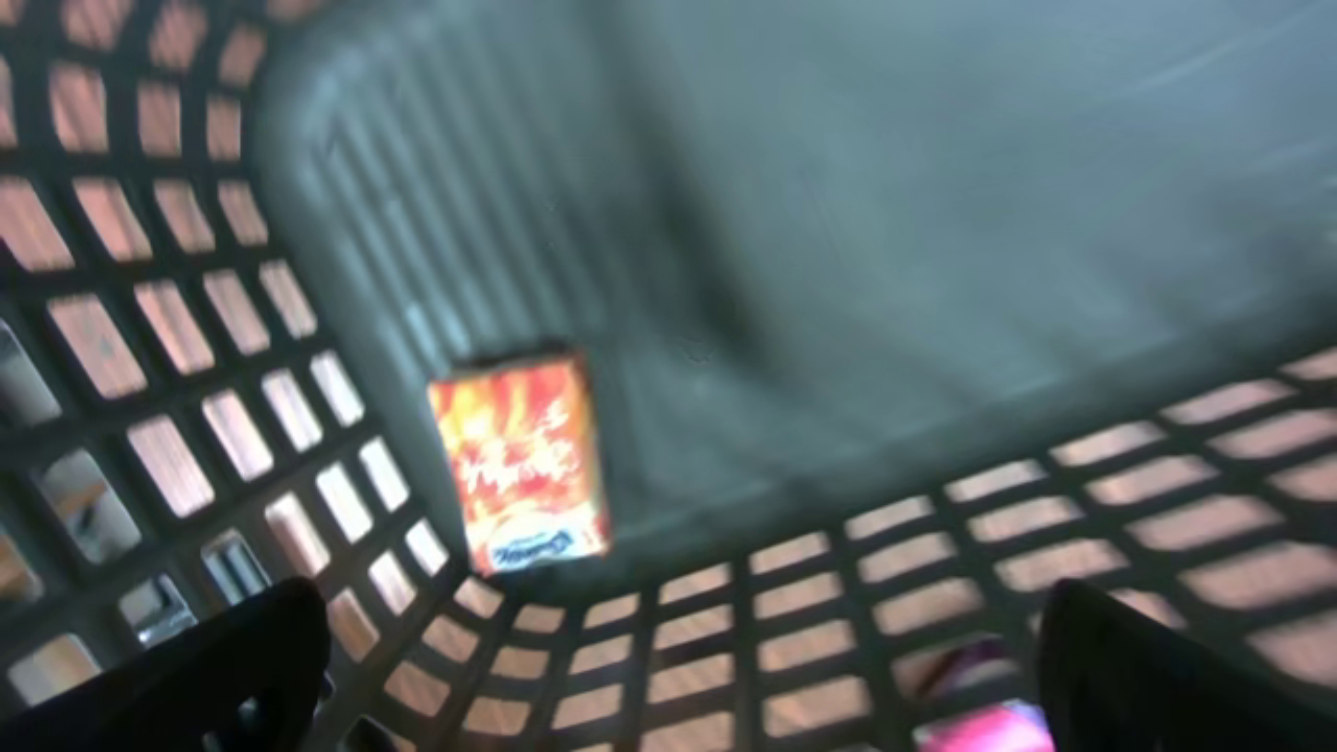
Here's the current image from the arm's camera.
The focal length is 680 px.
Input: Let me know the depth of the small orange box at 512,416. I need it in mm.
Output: Depth: 237 mm.
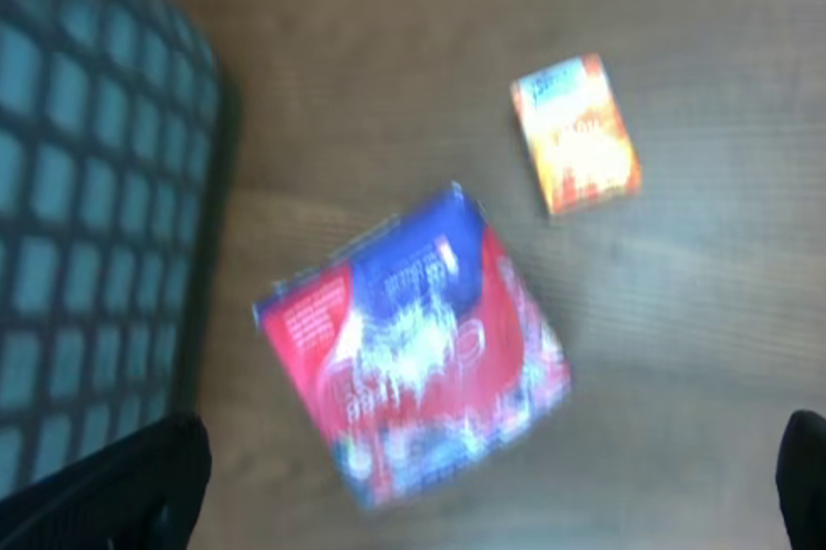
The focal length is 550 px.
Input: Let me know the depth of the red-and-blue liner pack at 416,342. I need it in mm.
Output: Depth: 270 mm.
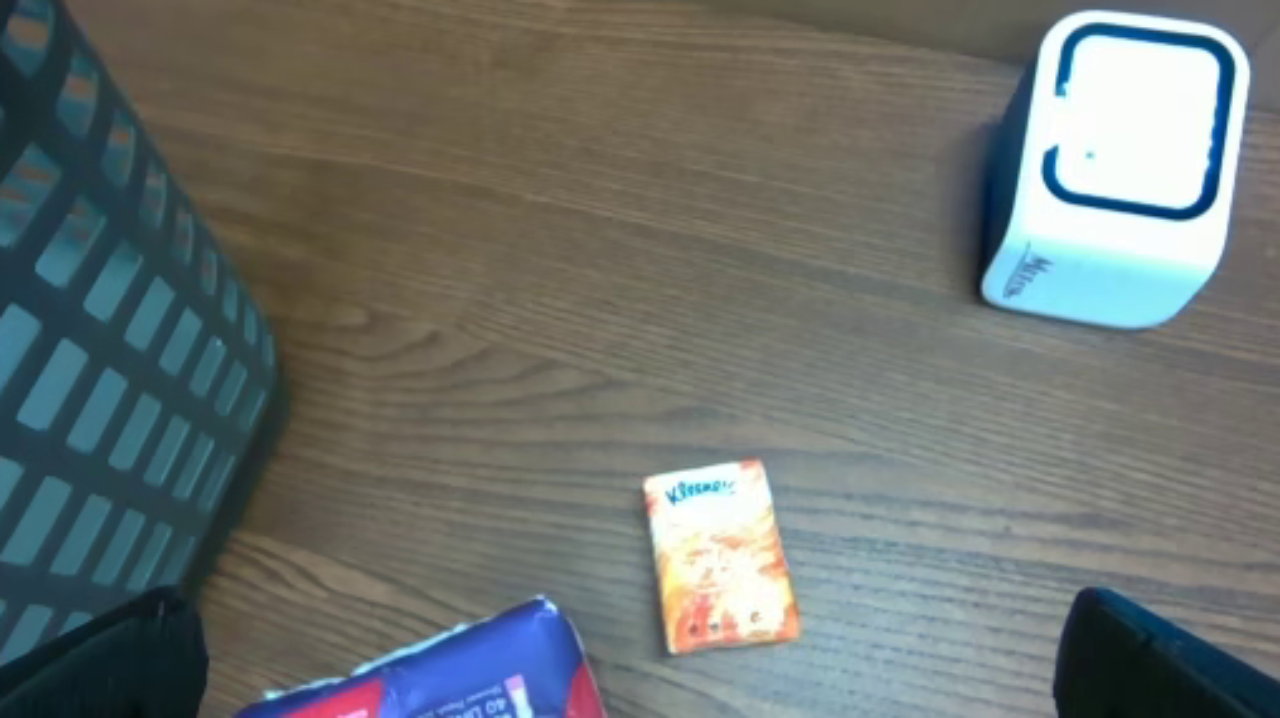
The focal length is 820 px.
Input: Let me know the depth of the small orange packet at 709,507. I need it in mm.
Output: Depth: 346 mm.
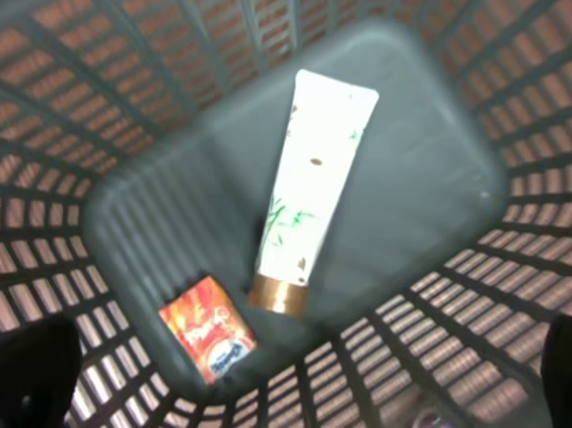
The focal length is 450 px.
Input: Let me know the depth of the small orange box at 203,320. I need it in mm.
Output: Depth: 363 mm.
